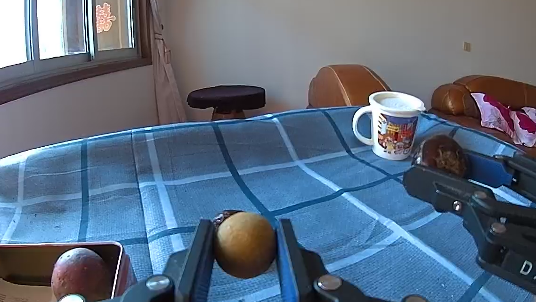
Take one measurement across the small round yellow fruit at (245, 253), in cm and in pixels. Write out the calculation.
Physical size: about 2.7 cm
Opposite edges: (244, 211), (246, 279)
Size in the image = sqrt((246 - 244)^2 + (279 - 211)^2) = 68 px
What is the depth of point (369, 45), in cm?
222.7
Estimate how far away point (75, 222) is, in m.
0.29
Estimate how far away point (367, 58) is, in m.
2.27
